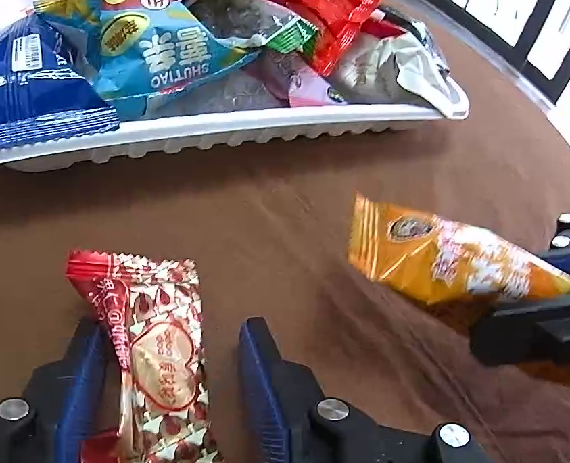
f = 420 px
[request] In terms of distance from the camera, does the surface at column 360, row 46 exceed the surface at column 131, row 381?
[reply] Yep
[request] The surface at column 396, row 403: less than 9.5 centimeters from camera?
[reply] Nope
[request] In this picture, how far from the camera is the surface at column 117, row 199?
[reply] 14.9 centimeters
[request] Depth of the surface at column 279, row 303 from the viewer?
[reply] 15.1 centimeters
[request] Please report the distance between the lens and the surface at column 4, row 204.
[reply] 13.0 centimeters
